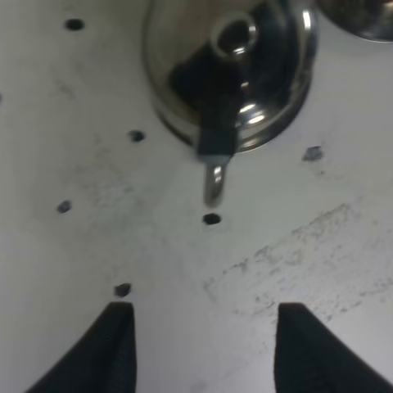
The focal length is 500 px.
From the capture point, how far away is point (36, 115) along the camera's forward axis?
29.9 centimetres

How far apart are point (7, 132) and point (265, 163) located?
15.6 centimetres

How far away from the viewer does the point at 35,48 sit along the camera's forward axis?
0.979ft

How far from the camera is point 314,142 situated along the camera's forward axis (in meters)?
0.289

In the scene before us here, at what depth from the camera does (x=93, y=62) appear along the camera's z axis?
0.296 meters

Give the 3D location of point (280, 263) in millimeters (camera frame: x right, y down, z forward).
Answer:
(49, 40, 293)

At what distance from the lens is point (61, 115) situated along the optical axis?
29.8 centimetres

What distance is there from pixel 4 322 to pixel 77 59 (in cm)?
16.5

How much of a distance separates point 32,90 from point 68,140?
1.45 inches

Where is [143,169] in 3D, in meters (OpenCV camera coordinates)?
(-0.031, -0.016, 0.296)

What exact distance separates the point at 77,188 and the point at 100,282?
0.058m

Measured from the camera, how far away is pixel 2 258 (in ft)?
0.994

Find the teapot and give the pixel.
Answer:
(228, 66)

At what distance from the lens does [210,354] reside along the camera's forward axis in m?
0.297

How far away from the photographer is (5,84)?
30.0 cm
